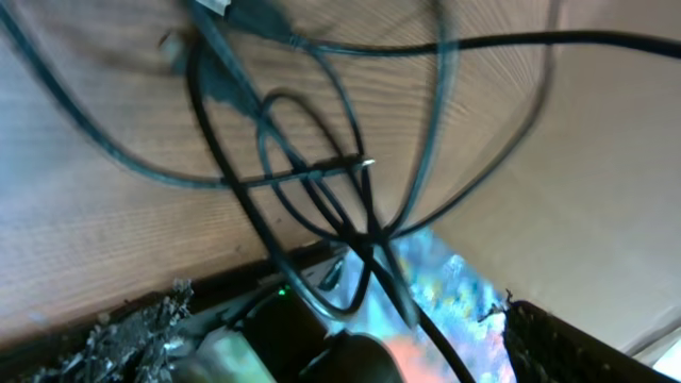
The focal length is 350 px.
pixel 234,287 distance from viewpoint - 0.277 m
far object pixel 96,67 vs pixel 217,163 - pixel 217,163
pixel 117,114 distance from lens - 0.138 m
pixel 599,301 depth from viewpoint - 0.644 m
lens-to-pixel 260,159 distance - 0.221 m
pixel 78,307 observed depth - 0.198 m
